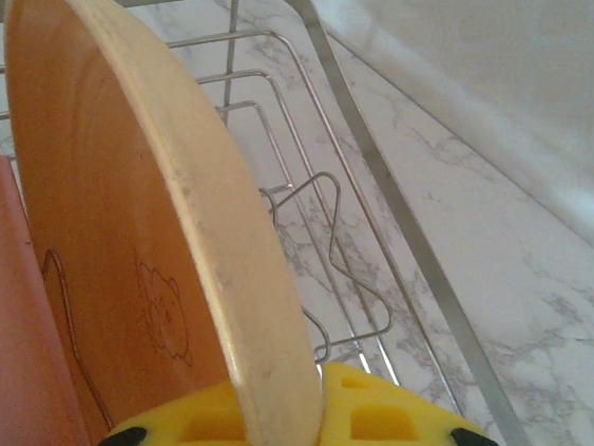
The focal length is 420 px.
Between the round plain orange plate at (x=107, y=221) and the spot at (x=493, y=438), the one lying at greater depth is the spot at (x=493, y=438).
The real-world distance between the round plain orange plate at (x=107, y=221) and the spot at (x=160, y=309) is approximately 37 millimeters.
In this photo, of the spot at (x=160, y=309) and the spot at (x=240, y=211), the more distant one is the spot at (x=160, y=309).
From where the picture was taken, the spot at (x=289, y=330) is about 63 millimeters away.
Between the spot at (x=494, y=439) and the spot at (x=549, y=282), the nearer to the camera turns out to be the spot at (x=494, y=439).
